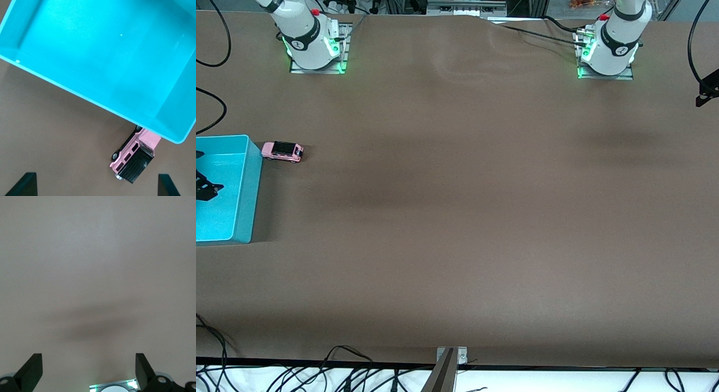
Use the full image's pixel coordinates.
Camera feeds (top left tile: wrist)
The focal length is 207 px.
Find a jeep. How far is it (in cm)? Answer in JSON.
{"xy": [135, 153], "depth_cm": 40.1}
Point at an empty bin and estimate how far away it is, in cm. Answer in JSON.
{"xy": [100, 38], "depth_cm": 36.8}
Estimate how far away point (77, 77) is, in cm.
37.5
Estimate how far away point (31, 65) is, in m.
0.288
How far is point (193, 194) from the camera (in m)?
0.523
